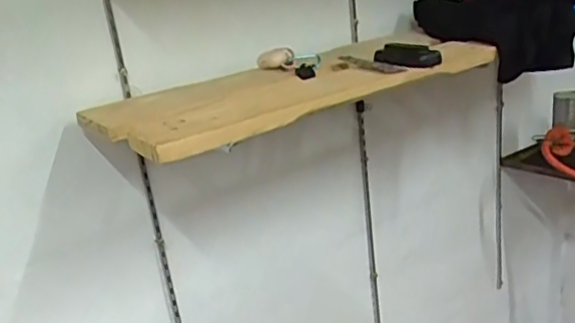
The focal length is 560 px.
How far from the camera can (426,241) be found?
56.56 inches

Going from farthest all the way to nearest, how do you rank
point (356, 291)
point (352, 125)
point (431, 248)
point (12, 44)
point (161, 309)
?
point (431, 248), point (356, 291), point (352, 125), point (161, 309), point (12, 44)

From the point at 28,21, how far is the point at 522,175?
1.233 m

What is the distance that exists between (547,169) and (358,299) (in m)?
0.645

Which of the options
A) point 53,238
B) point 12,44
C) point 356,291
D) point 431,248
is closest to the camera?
point 12,44

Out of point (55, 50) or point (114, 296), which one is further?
point (114, 296)

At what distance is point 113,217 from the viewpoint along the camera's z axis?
3.095 ft

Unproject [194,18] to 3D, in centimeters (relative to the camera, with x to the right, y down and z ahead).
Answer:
(-24.4, -37.7, 148.6)

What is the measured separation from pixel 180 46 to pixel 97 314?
856mm

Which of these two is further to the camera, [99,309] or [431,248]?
[431,248]

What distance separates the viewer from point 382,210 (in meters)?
1.319

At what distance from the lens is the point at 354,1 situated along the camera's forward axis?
1.147 metres

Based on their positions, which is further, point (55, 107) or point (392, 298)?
point (392, 298)

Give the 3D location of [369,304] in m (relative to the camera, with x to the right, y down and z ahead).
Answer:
(0.196, 0.343, 1.355)

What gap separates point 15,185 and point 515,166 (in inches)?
48.04

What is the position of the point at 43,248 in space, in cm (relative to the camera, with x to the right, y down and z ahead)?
(-38.5, 13.7, 89.0)

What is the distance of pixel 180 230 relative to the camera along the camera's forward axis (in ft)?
3.375

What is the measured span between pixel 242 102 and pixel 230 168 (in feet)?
0.786

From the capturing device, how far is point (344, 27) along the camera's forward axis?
121.0cm

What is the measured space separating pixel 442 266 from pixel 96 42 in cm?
104.5

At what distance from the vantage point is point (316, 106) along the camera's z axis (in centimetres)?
75.9

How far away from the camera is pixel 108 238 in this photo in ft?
3.112

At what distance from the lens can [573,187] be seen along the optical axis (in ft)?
5.211
